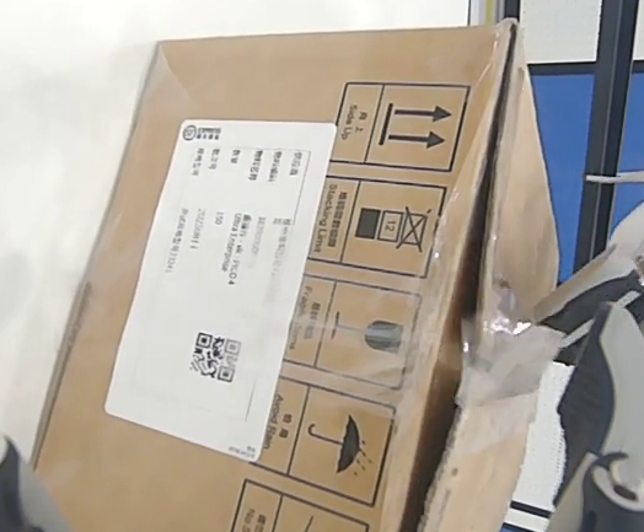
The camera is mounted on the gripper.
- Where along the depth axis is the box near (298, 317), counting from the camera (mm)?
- ~208 mm.
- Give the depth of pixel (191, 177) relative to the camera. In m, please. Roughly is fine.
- ~0.24 m.
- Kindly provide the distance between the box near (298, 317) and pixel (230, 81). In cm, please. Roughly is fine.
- ~11 cm.
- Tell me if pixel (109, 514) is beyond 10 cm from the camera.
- Yes.
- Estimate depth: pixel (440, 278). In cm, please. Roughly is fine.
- ~19 cm.
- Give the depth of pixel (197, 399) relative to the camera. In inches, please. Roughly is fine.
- ~9 in.
